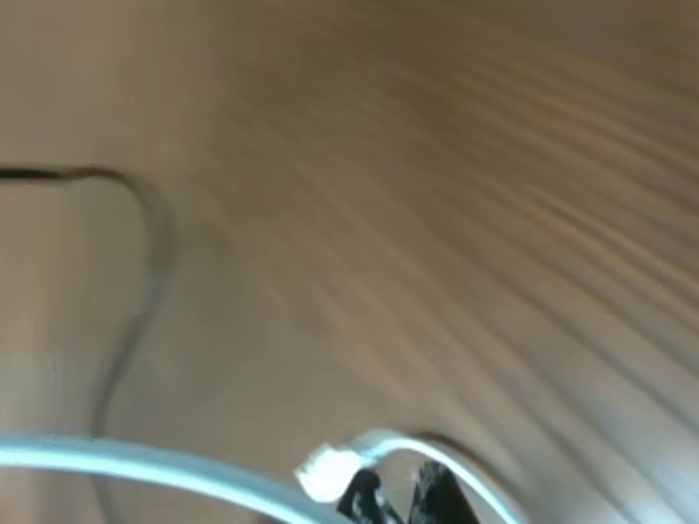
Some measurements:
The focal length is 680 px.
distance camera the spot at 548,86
22.9cm
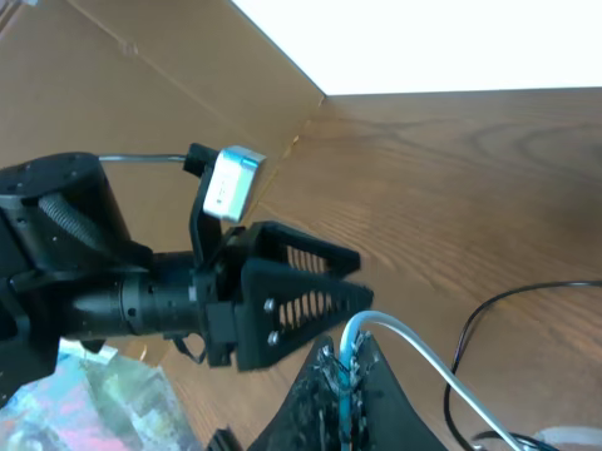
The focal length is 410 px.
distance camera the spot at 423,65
71.6cm
